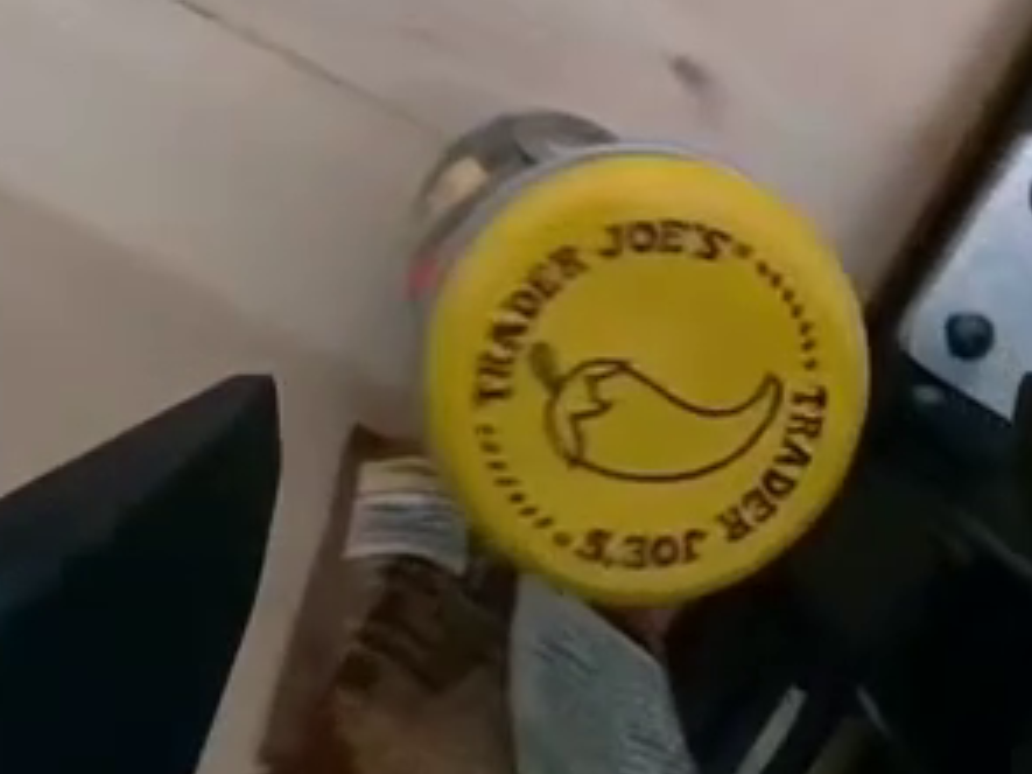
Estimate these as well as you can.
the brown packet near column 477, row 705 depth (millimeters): 154
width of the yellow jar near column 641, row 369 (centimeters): 5
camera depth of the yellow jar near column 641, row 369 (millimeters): 124
